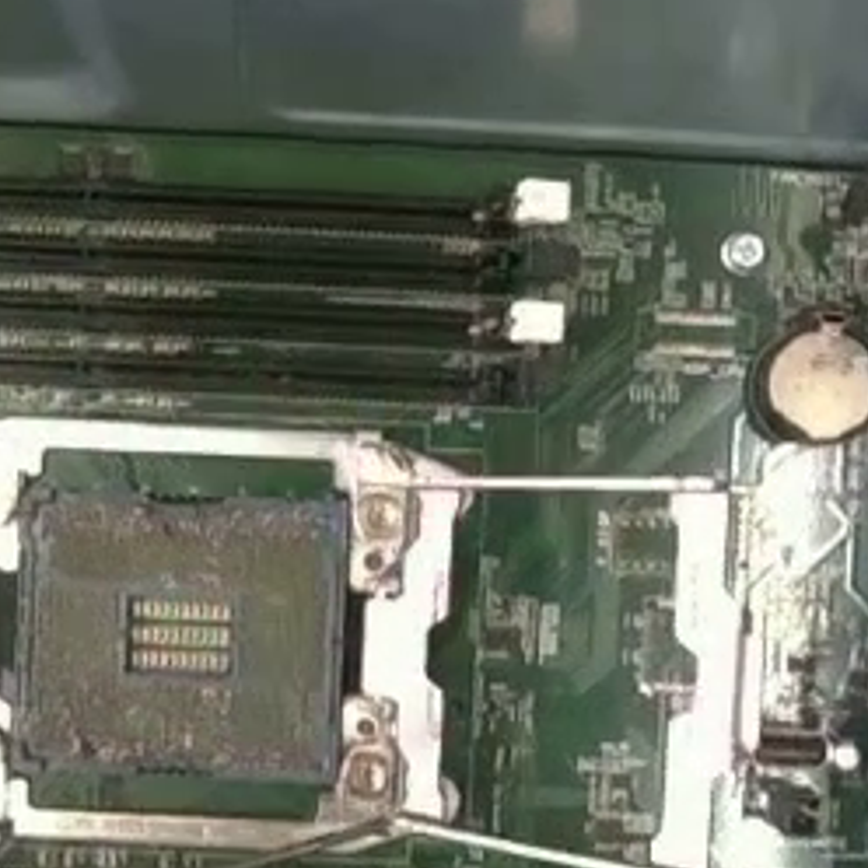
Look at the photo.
Prompt: Tell me how far into the scene the square processor socket near <180, 621> sits, measured from the camera. I need it in centimetres.
Response: 25.1

Prompt: How wide is the square processor socket near <180, 621> from the gripper's point of view? I need it in centimetres.
Response: 5.8

